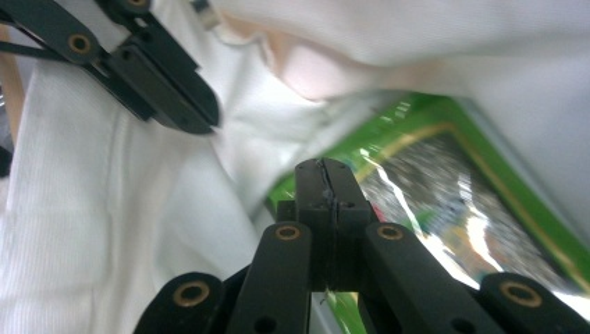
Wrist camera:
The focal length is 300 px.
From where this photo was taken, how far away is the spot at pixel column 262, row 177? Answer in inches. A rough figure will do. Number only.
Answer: 6
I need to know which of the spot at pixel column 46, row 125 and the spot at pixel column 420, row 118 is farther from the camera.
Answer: spot at pixel column 420, row 118
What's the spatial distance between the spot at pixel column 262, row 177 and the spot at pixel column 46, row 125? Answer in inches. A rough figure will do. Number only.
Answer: 3
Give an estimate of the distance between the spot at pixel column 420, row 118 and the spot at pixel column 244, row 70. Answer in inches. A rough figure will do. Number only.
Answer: 4
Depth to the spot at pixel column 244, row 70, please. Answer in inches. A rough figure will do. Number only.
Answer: 6
